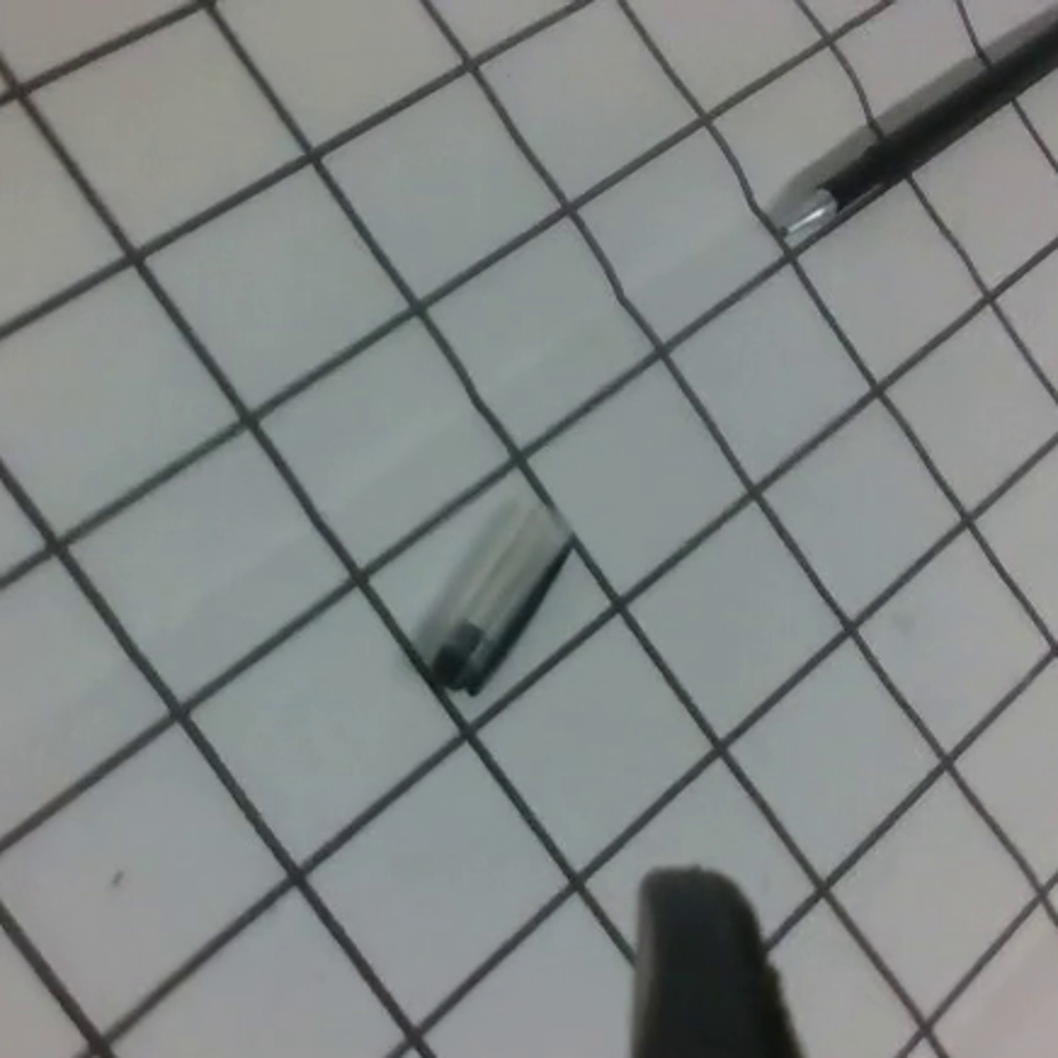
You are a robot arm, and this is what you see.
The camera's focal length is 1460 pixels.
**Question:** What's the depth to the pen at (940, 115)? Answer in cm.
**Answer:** 44.3

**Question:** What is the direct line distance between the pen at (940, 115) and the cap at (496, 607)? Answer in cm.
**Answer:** 21.9

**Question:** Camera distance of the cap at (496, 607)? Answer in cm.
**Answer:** 35.9

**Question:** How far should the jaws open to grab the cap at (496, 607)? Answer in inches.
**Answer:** 0.9

